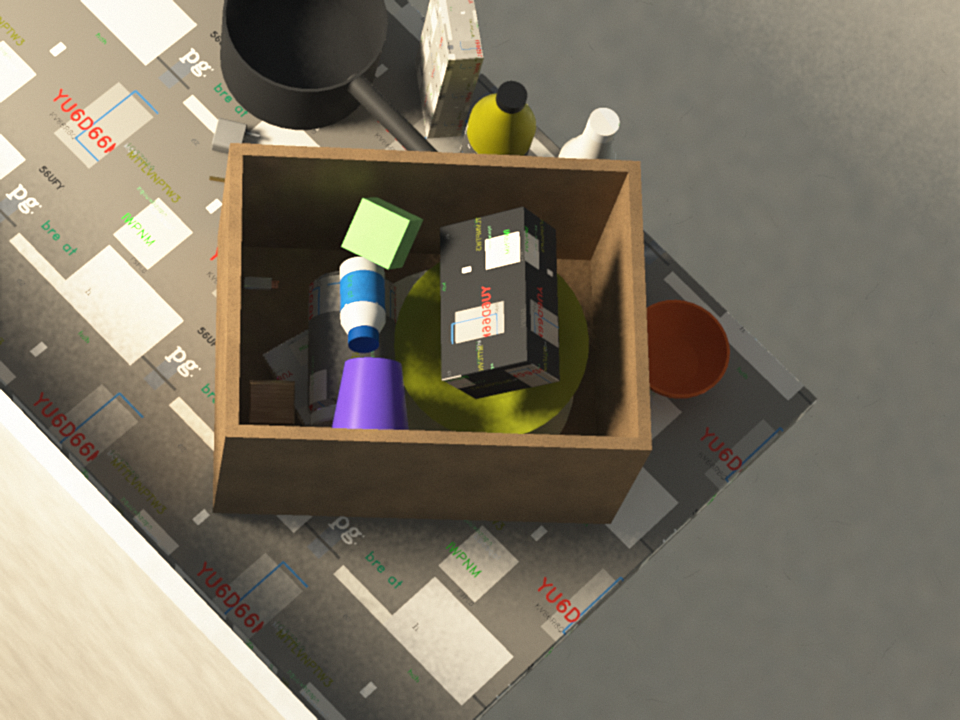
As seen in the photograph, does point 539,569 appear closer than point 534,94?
Yes

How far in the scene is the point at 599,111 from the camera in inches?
114.56

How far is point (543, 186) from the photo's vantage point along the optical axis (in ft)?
9.615

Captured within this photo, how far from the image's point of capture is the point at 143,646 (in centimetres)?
280.5

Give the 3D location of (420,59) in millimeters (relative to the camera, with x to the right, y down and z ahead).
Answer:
(-62, -315, 3125)

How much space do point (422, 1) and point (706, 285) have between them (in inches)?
22.36

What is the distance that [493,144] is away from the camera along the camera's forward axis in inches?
116.71

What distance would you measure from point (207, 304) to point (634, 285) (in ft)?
1.504

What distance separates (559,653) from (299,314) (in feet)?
3.148

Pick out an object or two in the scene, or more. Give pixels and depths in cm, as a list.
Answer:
- plug (260, 283): 303.3 cm
- cube (382, 233): 285.5 cm

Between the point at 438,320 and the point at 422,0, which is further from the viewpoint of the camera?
the point at 422,0

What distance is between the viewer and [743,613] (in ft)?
12.797

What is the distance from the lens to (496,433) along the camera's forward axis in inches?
109.56

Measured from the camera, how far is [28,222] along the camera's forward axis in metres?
3.035

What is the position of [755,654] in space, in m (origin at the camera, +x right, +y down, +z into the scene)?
(0.359, 0.384, 3.882)

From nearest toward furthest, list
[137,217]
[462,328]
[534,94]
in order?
[462,328]
[137,217]
[534,94]

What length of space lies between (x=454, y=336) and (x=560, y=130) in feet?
4.320

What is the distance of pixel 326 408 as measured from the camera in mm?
2886
